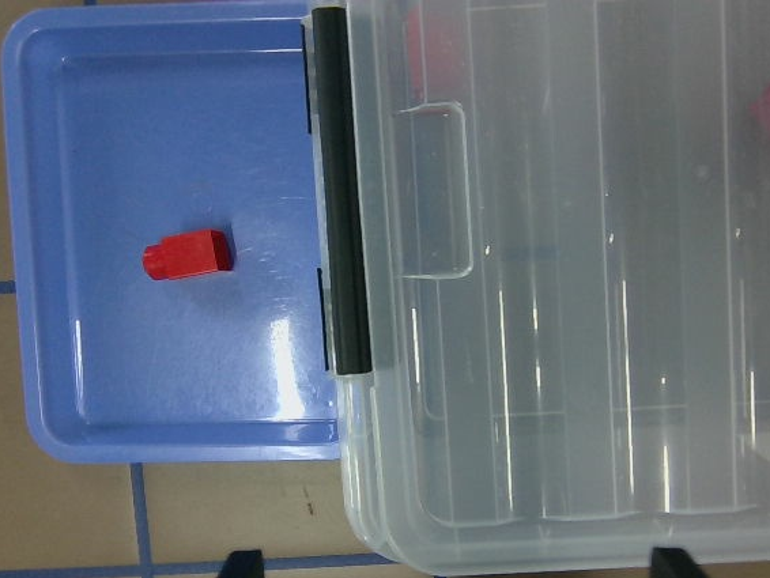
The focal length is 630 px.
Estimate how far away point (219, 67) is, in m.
0.472
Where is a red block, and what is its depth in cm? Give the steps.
Location: (197, 252)
Opposite edges: (144, 262), (228, 247)
Apparent size = √((228 − 144)² + (262 − 247)²) = 85 px
True size ≈ 6.1 cm
Distance = focal length × true size ÷ apparent size = 630 × 6.1 ÷ 85 = 45.2 cm
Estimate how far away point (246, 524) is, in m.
0.507
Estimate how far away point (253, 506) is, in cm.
50.5
